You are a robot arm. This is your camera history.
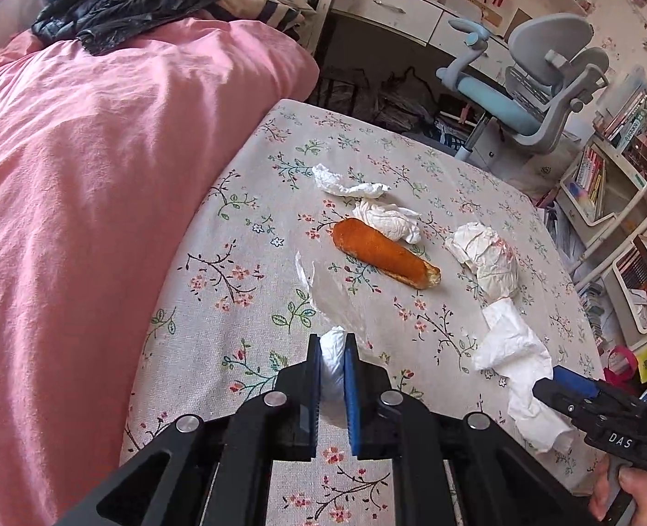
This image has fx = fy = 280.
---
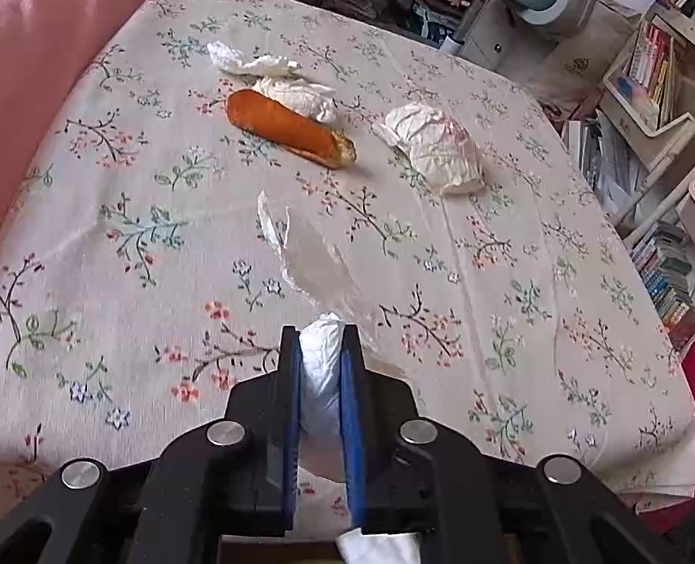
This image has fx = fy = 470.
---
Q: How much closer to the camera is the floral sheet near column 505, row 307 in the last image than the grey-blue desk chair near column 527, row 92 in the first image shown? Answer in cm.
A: 27 centimetres
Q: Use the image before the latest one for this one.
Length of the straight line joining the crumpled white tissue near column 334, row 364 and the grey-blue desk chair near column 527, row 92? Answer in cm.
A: 94 centimetres
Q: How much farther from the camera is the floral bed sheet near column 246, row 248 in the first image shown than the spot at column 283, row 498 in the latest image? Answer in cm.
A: 13 centimetres
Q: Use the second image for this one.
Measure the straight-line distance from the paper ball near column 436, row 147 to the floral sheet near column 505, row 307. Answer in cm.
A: 13 centimetres
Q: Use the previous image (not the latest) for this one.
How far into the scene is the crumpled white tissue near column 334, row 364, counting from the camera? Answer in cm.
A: 11 centimetres
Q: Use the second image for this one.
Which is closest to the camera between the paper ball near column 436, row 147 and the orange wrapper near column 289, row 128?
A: the orange wrapper
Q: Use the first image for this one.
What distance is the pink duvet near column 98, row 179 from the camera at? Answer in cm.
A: 13 centimetres
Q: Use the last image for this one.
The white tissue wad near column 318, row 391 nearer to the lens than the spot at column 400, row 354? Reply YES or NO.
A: YES
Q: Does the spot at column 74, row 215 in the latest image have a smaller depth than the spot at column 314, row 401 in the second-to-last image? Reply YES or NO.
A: NO
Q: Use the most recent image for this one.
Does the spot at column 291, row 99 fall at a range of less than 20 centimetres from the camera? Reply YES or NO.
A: NO
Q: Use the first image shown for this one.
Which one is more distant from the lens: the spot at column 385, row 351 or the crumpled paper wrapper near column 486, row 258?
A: the crumpled paper wrapper near column 486, row 258
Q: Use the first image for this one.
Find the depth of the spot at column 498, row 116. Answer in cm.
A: 63 centimetres
